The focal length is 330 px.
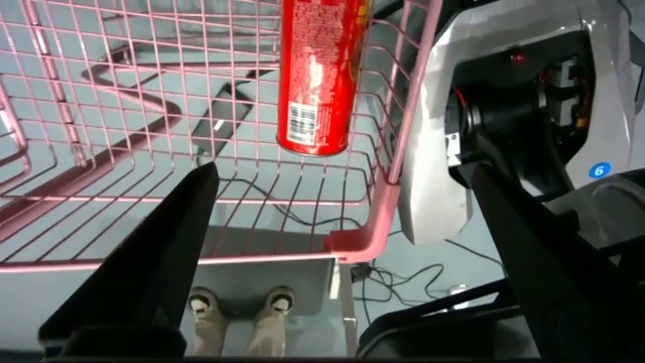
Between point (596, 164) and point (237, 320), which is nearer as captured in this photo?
point (596, 164)

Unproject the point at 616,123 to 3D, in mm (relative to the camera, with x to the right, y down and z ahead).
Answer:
(675, -149, 735)

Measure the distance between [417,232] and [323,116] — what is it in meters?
0.707

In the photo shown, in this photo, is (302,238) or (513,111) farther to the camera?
(302,238)

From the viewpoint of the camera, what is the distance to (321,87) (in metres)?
0.238

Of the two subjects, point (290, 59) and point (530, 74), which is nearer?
point (290, 59)

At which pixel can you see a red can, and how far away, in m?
(317, 82), 0.236 m

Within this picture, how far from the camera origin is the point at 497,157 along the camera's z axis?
76.3cm

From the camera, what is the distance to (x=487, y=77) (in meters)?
0.681

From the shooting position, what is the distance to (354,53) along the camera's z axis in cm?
23.3

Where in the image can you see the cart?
(359,242)

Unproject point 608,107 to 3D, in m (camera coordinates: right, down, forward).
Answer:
(0.642, -0.182, 0.717)

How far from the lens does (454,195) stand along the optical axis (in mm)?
828

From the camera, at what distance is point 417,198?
0.826m

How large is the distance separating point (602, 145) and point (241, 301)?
1.297 meters

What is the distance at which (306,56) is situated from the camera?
0.229 m

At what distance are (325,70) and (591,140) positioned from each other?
0.825 m

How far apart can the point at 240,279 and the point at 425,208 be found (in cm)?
79.1

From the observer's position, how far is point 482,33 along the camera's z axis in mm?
632
